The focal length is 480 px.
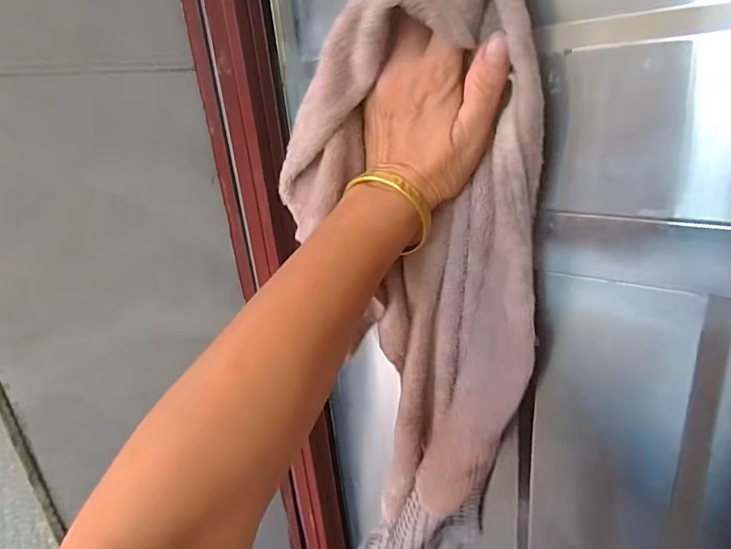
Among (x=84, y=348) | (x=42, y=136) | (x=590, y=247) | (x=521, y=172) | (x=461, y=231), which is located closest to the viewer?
(x=521, y=172)

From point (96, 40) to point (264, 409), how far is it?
30.4 centimetres

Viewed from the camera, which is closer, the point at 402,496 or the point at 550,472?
the point at 550,472

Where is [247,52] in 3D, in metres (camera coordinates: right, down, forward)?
(-0.084, -0.162, 0.355)

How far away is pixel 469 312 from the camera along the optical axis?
32.4cm

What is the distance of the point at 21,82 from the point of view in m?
0.329

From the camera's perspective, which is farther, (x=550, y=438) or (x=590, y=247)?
(x=550, y=438)

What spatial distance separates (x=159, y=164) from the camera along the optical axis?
0.402m

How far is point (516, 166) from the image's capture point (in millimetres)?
249

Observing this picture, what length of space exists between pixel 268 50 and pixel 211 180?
0.126m

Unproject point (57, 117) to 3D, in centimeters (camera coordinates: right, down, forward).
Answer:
(-21.3, -10.9, 34.7)

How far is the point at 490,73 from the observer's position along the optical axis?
0.251 m

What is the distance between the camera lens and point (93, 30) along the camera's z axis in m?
0.352

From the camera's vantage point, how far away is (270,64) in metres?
0.368

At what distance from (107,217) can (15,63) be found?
11.3cm

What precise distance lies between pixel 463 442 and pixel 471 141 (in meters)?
0.206

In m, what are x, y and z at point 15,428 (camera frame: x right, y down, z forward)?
(-0.263, 0.117, 0.378)

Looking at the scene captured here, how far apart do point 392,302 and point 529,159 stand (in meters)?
0.144

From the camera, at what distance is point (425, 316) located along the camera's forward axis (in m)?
0.336

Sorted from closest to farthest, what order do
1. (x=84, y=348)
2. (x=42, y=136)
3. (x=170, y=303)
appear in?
1. (x=42, y=136)
2. (x=84, y=348)
3. (x=170, y=303)

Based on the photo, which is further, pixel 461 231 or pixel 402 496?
pixel 402 496

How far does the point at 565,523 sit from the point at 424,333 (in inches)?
7.12

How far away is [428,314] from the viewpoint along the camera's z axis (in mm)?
336
